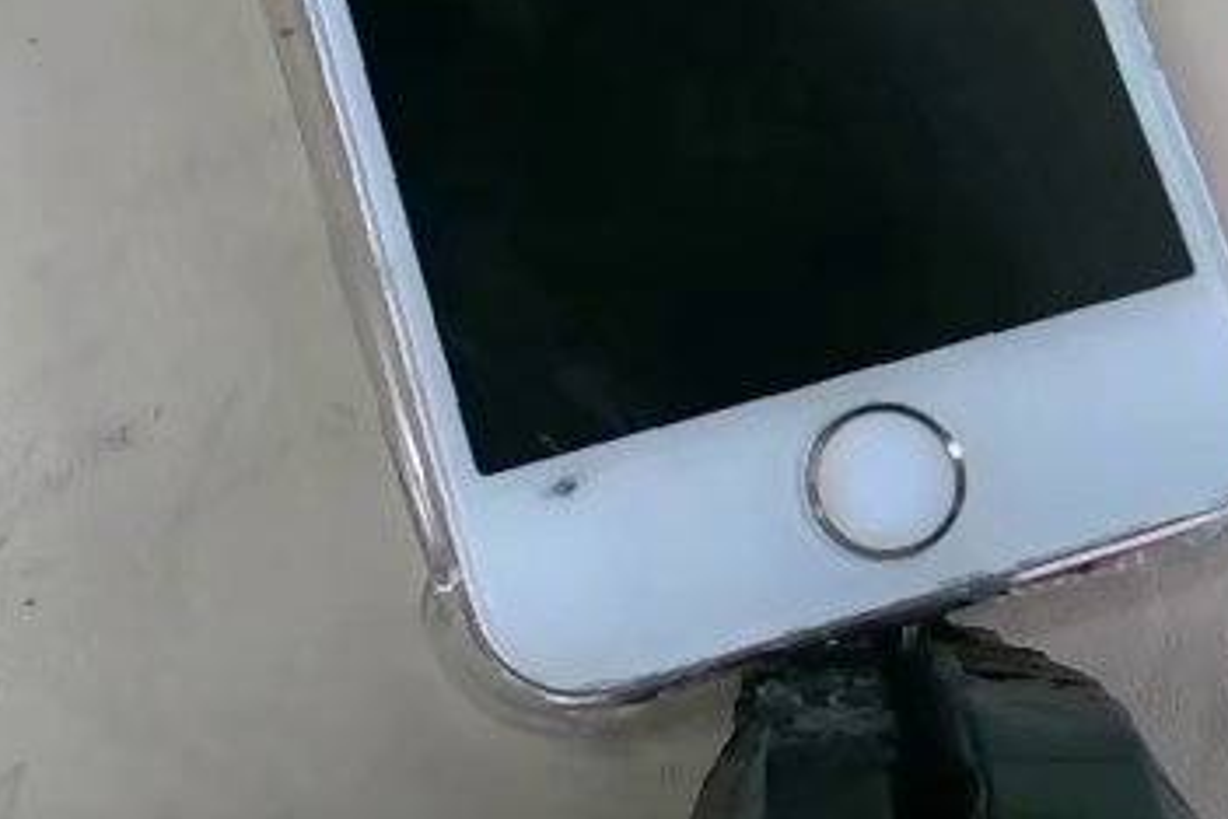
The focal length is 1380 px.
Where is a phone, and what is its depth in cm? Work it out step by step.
Location: (795, 292)
Edge pixels: (337, 240), (1136, 7)
Span in pixels = √((1136 − 337)² + (240 − 7)²) = 832 px
Real span ≈ 6.3 cm
Distance = focal length × real span / span in pixels = 1380 × 6.3 / 832 = 10.4 cm
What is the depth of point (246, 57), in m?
0.10
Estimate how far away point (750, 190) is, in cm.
9.7
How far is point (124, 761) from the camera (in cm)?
9.6
